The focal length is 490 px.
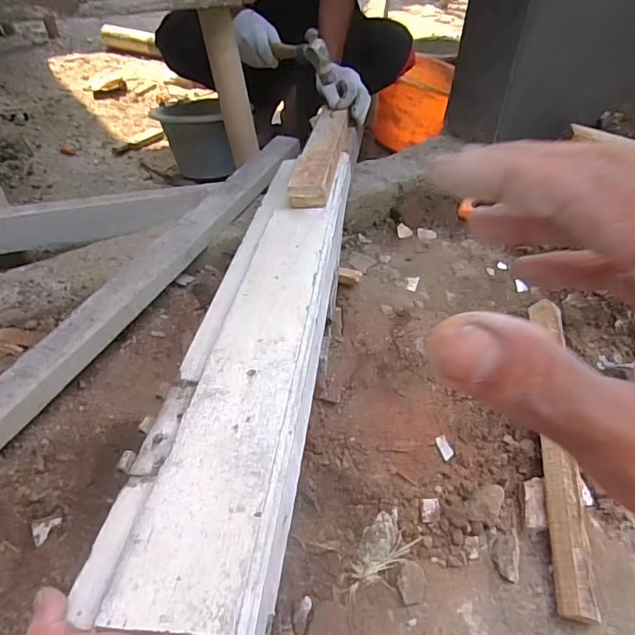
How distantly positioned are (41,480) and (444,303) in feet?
2.268

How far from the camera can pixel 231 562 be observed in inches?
12.96

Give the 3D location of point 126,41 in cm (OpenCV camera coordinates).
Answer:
(-79.5, -115.0, 202.9)

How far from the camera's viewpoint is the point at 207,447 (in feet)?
1.343

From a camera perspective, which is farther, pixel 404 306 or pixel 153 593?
pixel 404 306

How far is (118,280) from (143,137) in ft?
2.983

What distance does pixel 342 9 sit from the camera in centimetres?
107.4

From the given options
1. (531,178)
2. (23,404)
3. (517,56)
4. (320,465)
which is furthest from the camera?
(517,56)

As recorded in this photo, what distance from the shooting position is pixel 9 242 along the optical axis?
830mm

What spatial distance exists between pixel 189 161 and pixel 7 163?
446mm

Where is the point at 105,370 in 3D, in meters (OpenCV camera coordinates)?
(-0.301, 0.075, 0.691)

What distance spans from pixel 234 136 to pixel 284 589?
32.59 inches

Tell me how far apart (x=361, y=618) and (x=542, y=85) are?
111.7cm

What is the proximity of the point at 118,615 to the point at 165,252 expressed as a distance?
55.5 cm

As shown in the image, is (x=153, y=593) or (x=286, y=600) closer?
(x=153, y=593)

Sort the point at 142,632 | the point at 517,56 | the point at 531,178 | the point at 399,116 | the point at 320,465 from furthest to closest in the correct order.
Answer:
the point at 399,116, the point at 517,56, the point at 320,465, the point at 142,632, the point at 531,178

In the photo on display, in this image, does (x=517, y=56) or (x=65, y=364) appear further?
(x=517, y=56)

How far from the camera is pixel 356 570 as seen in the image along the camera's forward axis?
641 millimetres

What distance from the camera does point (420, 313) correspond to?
0.884 metres

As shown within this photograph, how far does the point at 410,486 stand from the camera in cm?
73.4

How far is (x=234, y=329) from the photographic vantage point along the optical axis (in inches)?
20.94

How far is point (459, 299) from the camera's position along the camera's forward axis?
0.922 metres

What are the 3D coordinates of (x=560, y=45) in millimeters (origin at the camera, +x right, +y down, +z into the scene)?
(533, -599, 1071)
